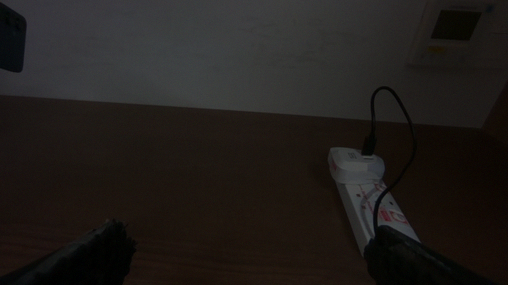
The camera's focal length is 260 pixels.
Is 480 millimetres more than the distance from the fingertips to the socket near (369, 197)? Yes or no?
yes

